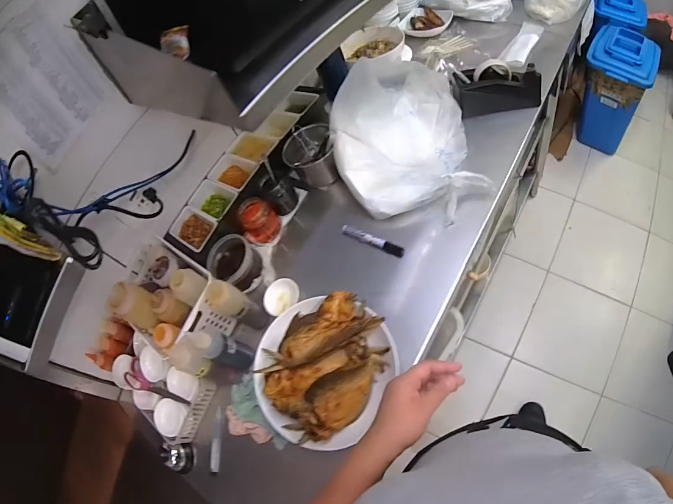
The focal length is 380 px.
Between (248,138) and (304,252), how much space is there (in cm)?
32.4

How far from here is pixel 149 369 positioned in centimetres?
66.2

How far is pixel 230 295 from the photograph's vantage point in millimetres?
619

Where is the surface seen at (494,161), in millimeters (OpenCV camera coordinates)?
(355, -214, 789)

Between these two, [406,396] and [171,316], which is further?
[171,316]

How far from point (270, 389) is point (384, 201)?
399 mm

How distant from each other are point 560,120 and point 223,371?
189.5 centimetres

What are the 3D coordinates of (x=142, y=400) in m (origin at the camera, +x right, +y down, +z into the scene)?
(-0.428, 0.291, 0.668)

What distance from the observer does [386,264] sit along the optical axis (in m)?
0.680

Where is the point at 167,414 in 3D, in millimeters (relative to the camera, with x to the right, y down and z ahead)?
(-351, 302, 634)

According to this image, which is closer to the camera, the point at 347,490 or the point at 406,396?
the point at 347,490

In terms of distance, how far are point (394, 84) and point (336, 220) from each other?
1.096ft

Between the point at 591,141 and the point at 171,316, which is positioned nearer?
the point at 171,316

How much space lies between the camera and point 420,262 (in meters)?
0.661

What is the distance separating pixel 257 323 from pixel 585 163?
1.677 m

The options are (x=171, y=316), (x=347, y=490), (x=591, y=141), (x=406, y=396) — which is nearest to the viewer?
(x=347, y=490)

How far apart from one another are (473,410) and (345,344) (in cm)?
93.2

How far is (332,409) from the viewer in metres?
0.534

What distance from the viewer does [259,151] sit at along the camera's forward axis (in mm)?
817

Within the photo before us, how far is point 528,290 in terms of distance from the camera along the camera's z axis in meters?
1.376

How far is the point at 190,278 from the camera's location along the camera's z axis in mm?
605

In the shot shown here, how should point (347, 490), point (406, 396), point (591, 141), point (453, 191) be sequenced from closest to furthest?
1. point (347, 490)
2. point (406, 396)
3. point (453, 191)
4. point (591, 141)

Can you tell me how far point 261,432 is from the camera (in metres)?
0.593
